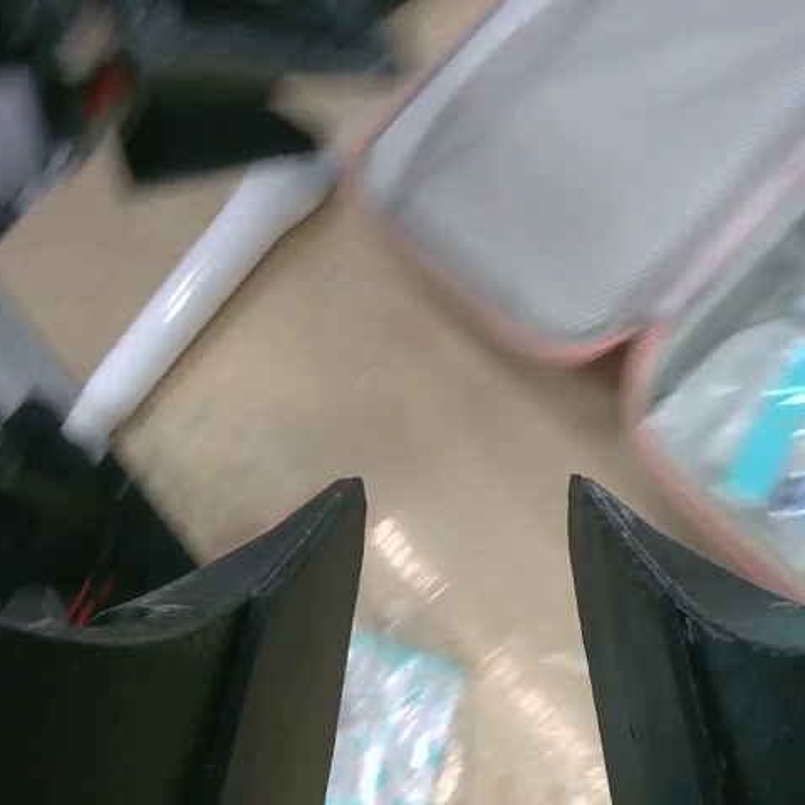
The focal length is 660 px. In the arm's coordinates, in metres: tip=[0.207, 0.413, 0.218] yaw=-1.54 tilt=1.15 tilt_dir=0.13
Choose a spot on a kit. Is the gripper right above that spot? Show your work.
Kit: at (626, 151)
Spot straight below the gripper: (556, 547)
Error right in the picture ≈ 0.047 m
Error up in the picture ≈ 0.179 m
Picture right, in the arm's axes = (cos(yaw), sin(yaw)) = (cos(-1.54), sin(-1.54)) = (0.031, -1.000)
Picture up, in the arm's axes = (-sin(yaw), cos(yaw)) = (1.000, 0.031)
Move = error right · picture right + error up · picture up = 0.047 · (0.031, -1.000) + 0.179 · (1.000, 0.031) = (0.180, -0.041) m
Target = tip + move = (0.207, 0.413) + (0.180, -0.041) = (0.387, 0.372) m
Length of the move = √(0.180² + (-0.041)²) = 0.185 m
Lined up (within 0.02 m)? 0.185 ≥ 0.02, so no
